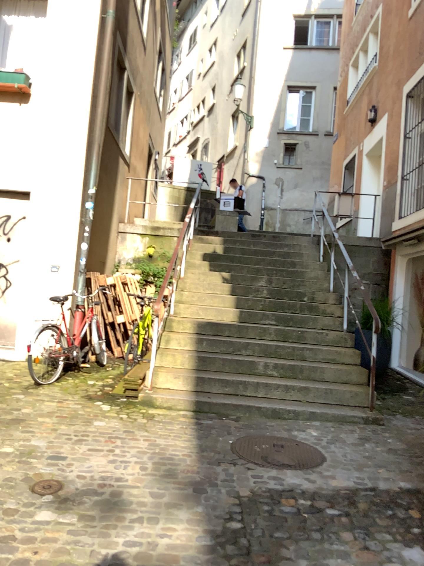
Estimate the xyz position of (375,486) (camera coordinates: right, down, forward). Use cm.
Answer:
(105, 133, 304)

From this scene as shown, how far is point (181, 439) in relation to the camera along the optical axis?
144 inches

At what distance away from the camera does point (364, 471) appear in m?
3.29

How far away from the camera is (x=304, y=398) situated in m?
4.80

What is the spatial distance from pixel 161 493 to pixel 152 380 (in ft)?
6.82

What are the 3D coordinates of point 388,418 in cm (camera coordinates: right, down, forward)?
(177, 138, 473)

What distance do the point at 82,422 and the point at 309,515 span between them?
204 cm

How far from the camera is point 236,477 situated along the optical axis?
3068 mm

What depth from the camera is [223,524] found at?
8.13 ft

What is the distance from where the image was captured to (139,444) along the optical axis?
3490mm

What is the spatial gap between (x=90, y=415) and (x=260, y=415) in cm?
158

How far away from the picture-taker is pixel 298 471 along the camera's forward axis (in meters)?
3.24

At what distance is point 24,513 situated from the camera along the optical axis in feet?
8.02

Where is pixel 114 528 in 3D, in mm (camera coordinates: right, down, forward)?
(-492, 1238, 2352)

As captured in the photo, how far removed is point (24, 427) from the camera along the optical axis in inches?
144
